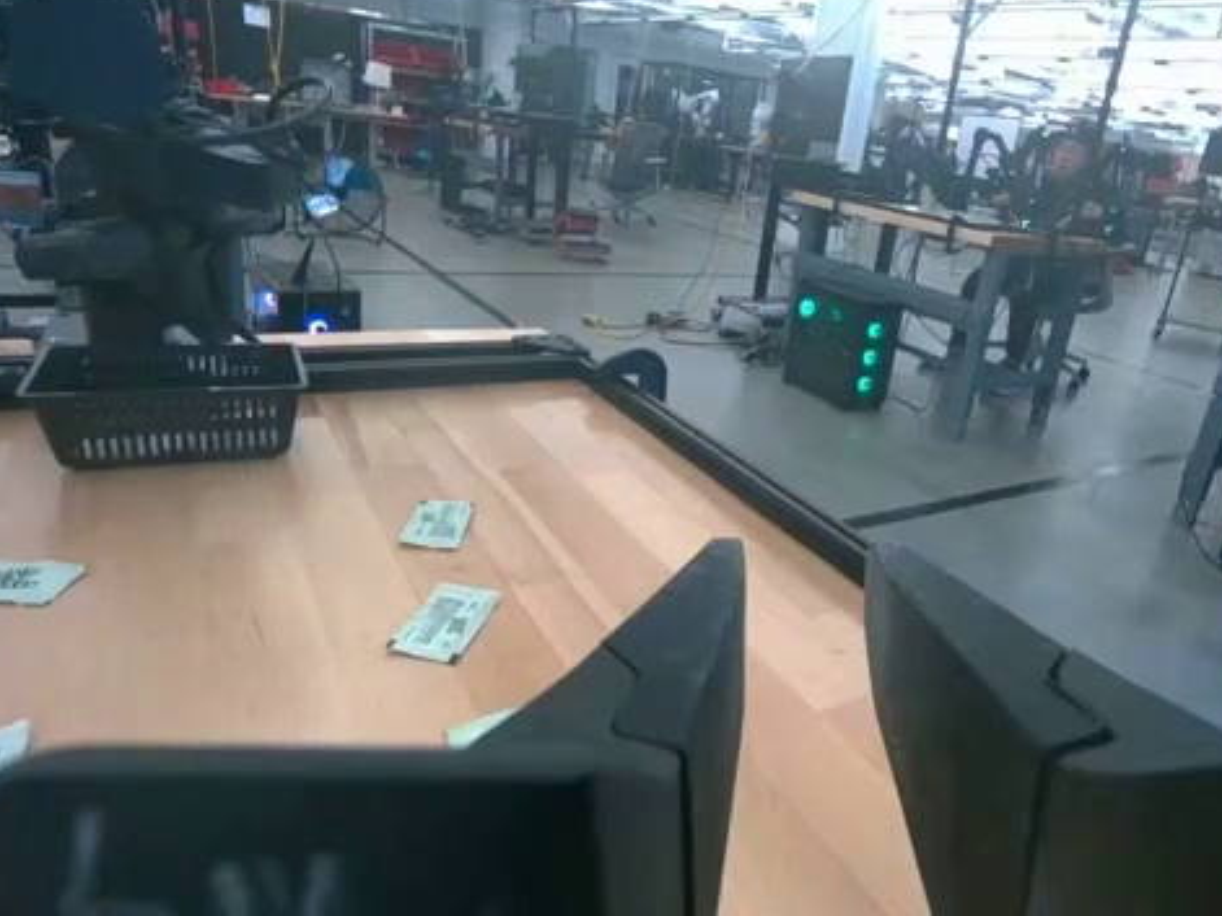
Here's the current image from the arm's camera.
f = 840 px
Q1. I'm wondering whether the shallow black slotted bin is less wide than 4.8 centimeters. (yes/no)
A1. no

Q2. Checking: how far is the shallow black slotted bin from my camera right now? Roughly is fine.
A2. 53 centimeters from the camera.

